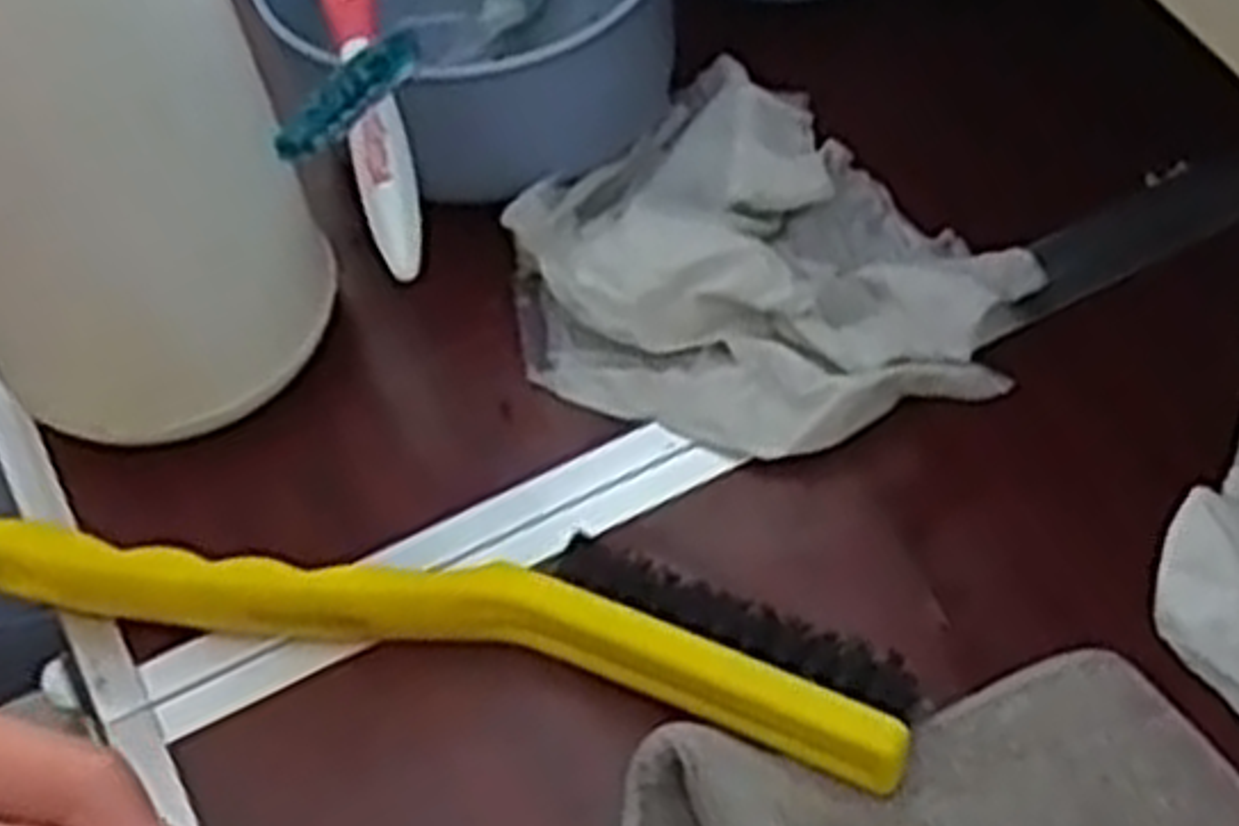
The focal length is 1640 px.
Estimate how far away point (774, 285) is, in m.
0.404
